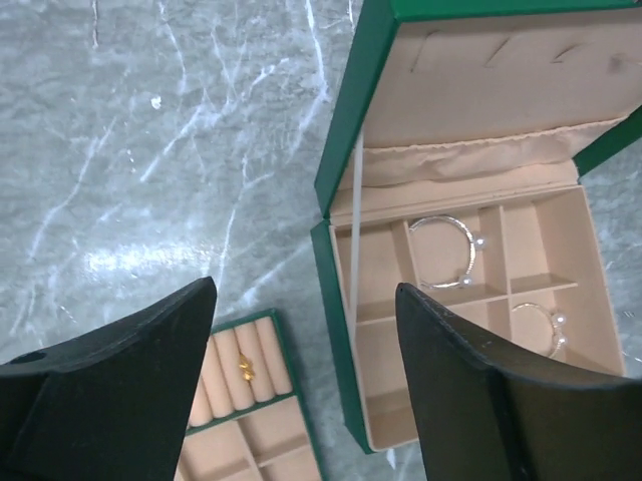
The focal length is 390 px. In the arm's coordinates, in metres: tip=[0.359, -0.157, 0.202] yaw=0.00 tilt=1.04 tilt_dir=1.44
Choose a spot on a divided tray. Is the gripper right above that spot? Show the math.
Divided tray: pixel (282, 355)
Spot straight below the gripper: (265, 295)
Gap right in the image ≈ 0.013 m
Gap up in the image ≈ -0.047 m
Image right, in the arm's axes = (cos(yaw), sin(yaw)) = (cos(0.00), sin(0.00)) = (1.000, 0.000)
Image up, in the arm's axes = (-sin(yaw), cos(yaw)) = (0.000, 1.000)
Move = gap right × image right + gap up × image up = 0.013 × (1.000, 0.000) + (-0.047) × (0.000, 1.000) = (0.013, -0.047) m
New position = tip + move = (0.359, -0.157) + (0.013, -0.047) = (0.372, -0.204) m
Length of the move = √(0.013² + (-0.047)²) = 0.049 m
Lined up (within 0.02 m)? 0.049 ≥ 0.02, so no
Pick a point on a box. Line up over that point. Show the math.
Box: pixel (336, 291)
Spot straight below the gripper: (265, 295)
Gap right in the image ≈ 0.047 m
Gap up in the image ≈ 0.003 m
Image right, in the arm's axes = (cos(yaw), sin(yaw)) = (cos(0.00), sin(0.00)) = (1.000, 0.000)
Image up, in the arm's axes = (-sin(yaw), cos(yaw)) = (0.000, 1.000)
Move = gap right × image right + gap up × image up = 0.047 × (1.000, 0.000) + 0.003 × (0.000, 1.000) = (0.047, 0.003) m
New position = tip + move = (0.359, -0.157) + (0.047, 0.003) = (0.406, -0.154) m
Length of the move = √(0.047² + 0.003²) = 0.047 m
Lined up to begin with (within 0.02 m)? 0.047 ≥ 0.02, so no
